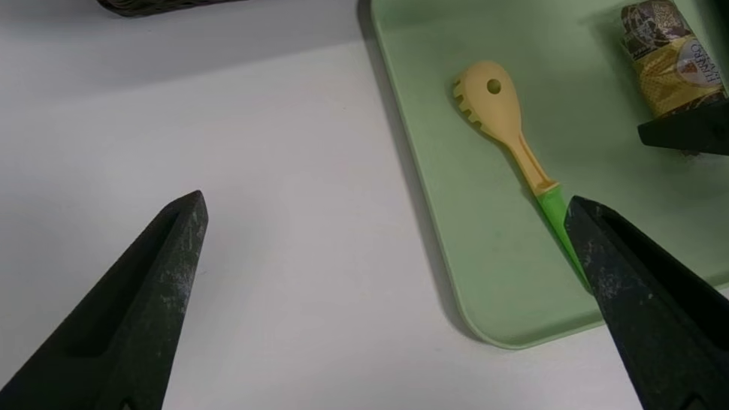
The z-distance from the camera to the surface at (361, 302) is 30cm.
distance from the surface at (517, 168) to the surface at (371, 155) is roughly 10cm
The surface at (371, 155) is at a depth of 32cm.
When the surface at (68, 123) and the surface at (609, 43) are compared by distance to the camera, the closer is the surface at (68, 123).
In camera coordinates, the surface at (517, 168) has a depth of 33cm.
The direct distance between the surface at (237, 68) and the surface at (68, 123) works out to 11cm.
